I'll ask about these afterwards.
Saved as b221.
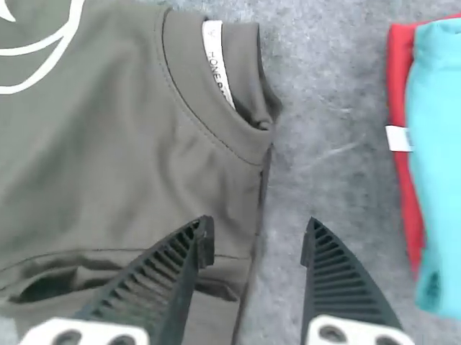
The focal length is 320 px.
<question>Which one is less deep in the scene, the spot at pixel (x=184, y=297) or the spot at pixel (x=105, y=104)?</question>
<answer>the spot at pixel (x=184, y=297)</answer>
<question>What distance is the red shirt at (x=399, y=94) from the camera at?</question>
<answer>around 18.2 centimetres</answer>
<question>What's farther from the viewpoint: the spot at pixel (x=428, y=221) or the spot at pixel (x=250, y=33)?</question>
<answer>the spot at pixel (x=250, y=33)</answer>
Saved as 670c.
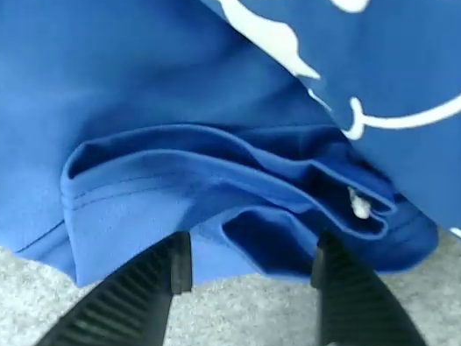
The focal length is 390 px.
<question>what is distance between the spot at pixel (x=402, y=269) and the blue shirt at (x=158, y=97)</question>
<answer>around 10.8 centimetres</answer>
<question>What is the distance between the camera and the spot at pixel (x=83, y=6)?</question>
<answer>around 10.8 centimetres</answer>
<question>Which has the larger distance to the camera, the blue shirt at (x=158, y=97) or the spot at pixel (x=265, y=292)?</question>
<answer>the spot at pixel (x=265, y=292)</answer>
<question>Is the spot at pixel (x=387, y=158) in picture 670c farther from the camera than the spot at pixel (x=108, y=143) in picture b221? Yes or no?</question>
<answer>no</answer>
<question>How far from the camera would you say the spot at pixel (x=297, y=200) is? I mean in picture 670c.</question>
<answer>around 13.4 centimetres</answer>
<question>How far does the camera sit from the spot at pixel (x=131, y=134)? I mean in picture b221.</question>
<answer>around 18.3 centimetres</answer>
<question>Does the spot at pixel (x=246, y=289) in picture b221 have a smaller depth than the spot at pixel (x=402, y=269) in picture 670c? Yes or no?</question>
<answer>no</answer>
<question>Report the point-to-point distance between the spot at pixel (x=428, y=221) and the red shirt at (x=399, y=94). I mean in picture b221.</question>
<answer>around 7.1 centimetres</answer>
